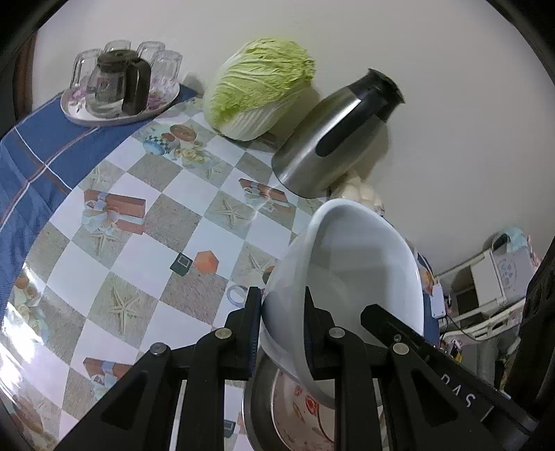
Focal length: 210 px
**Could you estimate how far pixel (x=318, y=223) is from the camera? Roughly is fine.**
about 9 cm

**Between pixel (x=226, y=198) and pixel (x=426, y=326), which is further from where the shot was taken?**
pixel (x=426, y=326)

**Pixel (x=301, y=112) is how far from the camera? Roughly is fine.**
about 41 cm

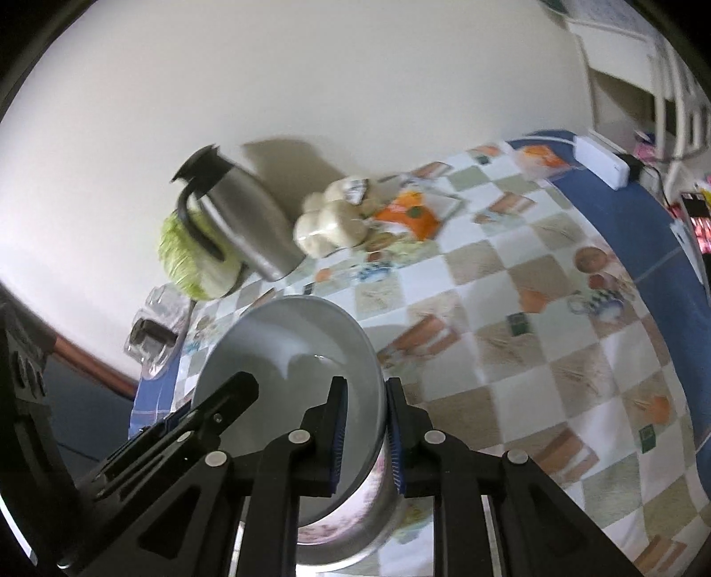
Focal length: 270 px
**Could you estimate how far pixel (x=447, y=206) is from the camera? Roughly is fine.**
about 36 cm

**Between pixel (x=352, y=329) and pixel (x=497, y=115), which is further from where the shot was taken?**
pixel (x=497, y=115)

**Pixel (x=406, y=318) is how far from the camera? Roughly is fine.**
about 32 cm

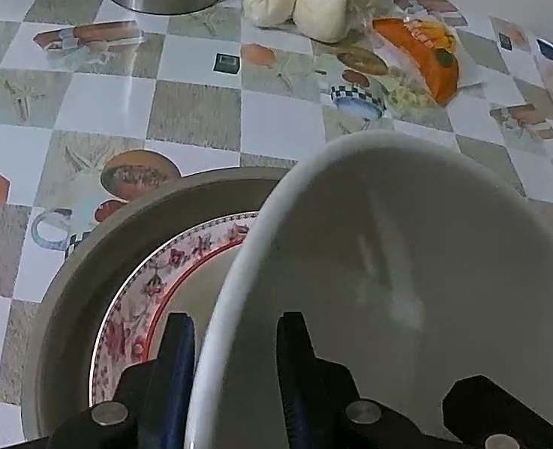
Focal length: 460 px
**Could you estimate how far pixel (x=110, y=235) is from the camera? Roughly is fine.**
about 21 cm

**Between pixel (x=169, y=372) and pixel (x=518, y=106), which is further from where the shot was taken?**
pixel (x=518, y=106)

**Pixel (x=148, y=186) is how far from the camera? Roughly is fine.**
about 29 cm

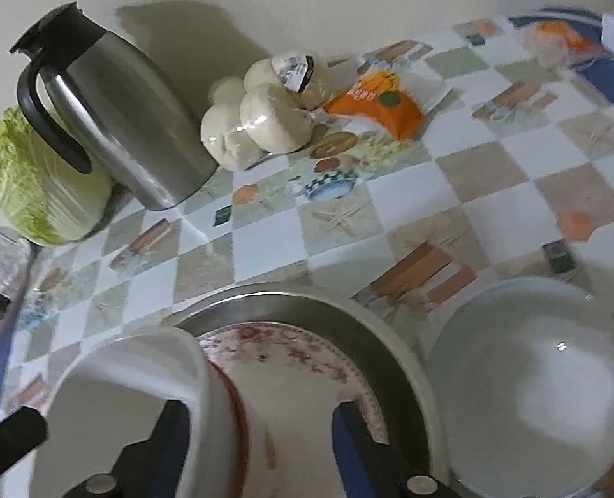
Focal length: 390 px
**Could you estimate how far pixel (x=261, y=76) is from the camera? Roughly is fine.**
about 41 cm

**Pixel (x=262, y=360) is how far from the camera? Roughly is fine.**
about 24 cm

